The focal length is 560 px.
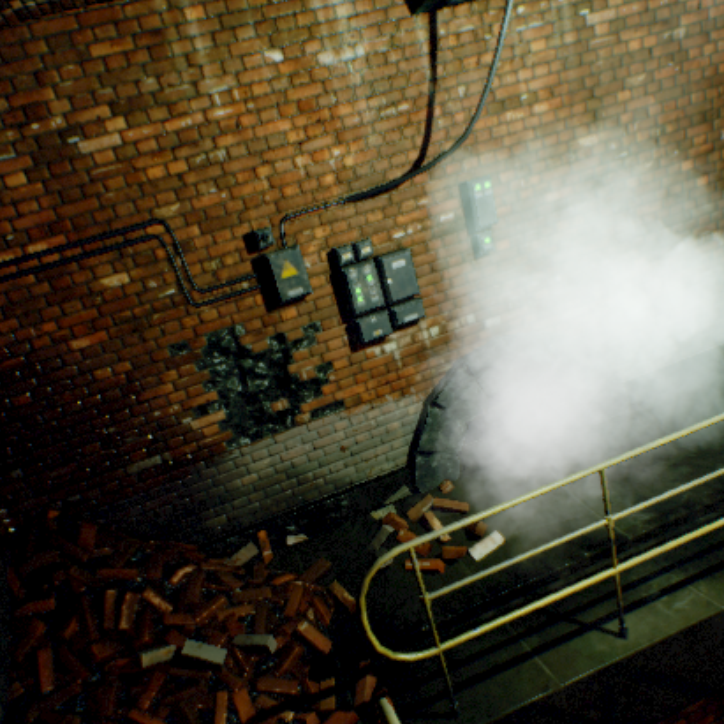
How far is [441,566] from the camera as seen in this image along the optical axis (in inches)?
178

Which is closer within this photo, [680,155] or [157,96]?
[157,96]

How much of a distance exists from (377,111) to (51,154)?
2461mm

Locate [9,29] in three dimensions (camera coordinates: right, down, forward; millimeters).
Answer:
(-2349, -2178, 4009)

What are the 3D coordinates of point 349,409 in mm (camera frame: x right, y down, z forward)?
(-115, 463, 5121)

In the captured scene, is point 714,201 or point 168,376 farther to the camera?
point 714,201

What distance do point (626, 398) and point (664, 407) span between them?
424 millimetres

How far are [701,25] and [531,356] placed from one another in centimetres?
328

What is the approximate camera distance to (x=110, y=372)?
4.49 metres

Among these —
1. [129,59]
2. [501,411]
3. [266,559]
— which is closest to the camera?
[129,59]

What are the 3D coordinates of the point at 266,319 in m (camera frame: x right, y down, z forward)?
(-0.80, -0.32, 4.78)

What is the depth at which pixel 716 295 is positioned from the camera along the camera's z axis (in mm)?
6078

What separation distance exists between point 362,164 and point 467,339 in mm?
1782

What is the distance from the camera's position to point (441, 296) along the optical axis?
520 cm

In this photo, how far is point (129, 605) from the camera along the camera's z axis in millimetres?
4165

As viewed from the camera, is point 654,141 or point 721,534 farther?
point 654,141

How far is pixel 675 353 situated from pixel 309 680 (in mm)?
4928

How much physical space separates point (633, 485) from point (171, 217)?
4.52 metres

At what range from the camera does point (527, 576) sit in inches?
168

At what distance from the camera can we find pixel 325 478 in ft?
16.9

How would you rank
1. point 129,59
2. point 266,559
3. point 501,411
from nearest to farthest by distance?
point 129,59 → point 266,559 → point 501,411

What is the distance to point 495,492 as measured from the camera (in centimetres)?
520

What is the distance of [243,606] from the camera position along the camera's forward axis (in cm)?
422
